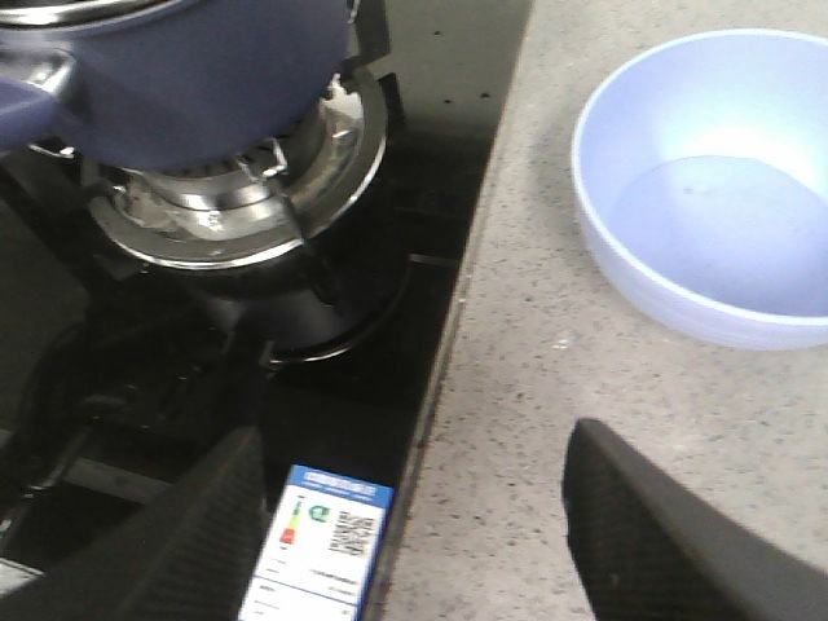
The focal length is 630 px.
Prompt: Gripper aimed at the pot at (x=150, y=84), within 5 cm? Return a boolean.
Response: False

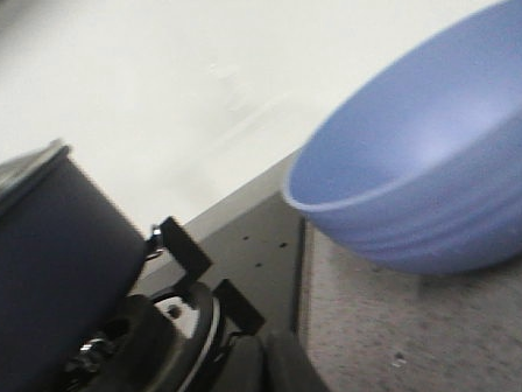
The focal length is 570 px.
Prompt: Gripper aimed at the light-blue bowl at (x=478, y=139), within 5 cm? Return a boolean.
Response: False

